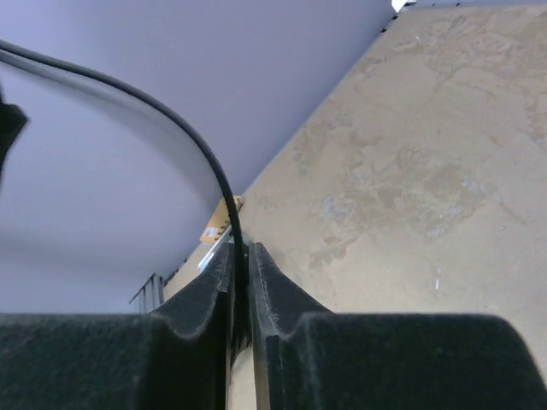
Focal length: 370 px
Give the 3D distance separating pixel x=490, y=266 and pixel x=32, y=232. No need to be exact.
75 centimetres.
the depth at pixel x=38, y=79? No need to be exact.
59 centimetres.
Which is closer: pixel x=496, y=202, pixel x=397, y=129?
Pixel x=496, y=202.
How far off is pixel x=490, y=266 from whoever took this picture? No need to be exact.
33 centimetres.
